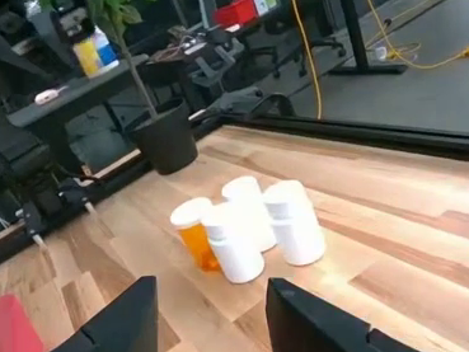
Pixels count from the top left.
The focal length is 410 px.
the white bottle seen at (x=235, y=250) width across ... 3.3 centimetres.
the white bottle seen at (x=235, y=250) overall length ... 7.8 centimetres.
